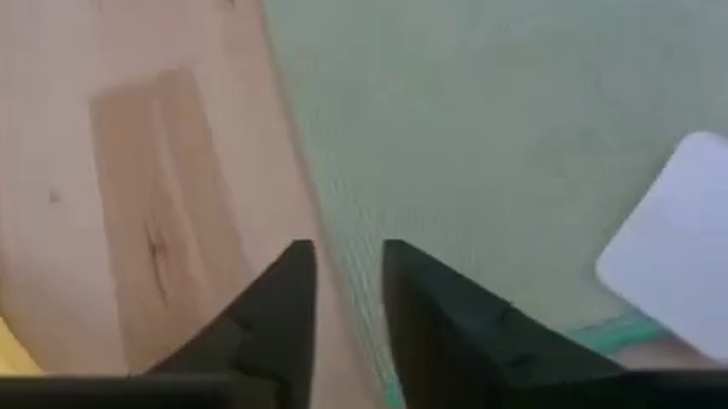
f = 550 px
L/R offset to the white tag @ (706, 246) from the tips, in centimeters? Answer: 10.1 centimeters to the right
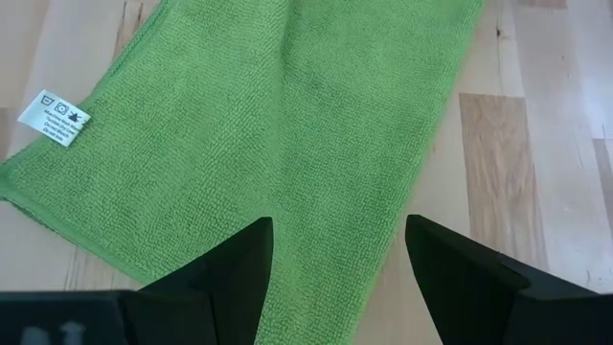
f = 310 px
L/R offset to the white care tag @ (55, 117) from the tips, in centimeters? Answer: 15.2 centimeters to the left
